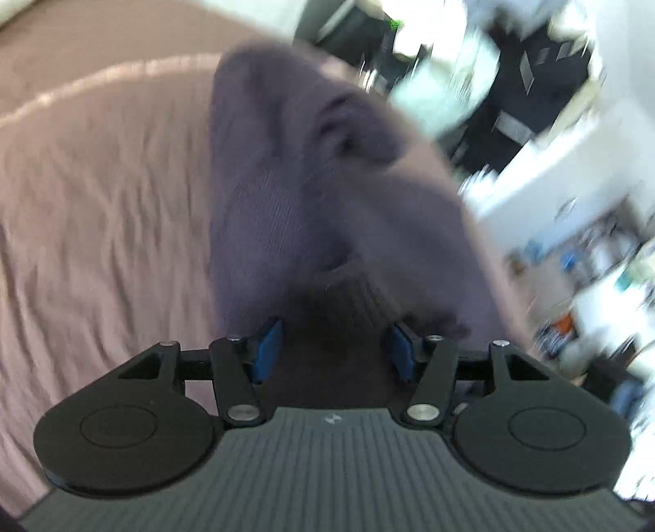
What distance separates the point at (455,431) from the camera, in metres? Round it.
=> 0.06 metres
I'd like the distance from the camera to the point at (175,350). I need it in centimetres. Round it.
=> 9 centimetres
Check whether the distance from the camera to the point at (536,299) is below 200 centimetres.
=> nope
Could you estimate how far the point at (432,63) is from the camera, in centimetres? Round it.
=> 97 centimetres
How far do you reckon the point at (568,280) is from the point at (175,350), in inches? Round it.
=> 153 inches
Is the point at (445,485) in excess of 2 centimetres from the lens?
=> yep
